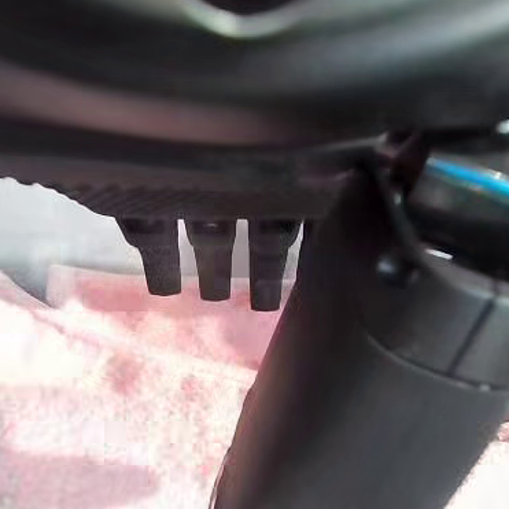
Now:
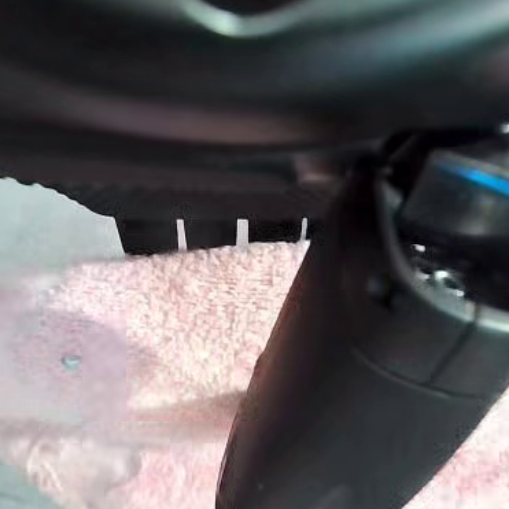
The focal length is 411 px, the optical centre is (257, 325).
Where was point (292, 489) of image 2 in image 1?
on the gripper
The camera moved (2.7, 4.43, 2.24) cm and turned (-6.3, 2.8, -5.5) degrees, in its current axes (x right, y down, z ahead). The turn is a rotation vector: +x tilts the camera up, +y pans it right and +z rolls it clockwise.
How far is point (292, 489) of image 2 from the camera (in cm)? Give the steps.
In image 1: it moves with the camera, so can't triangulate
Depth: about 10.4 cm
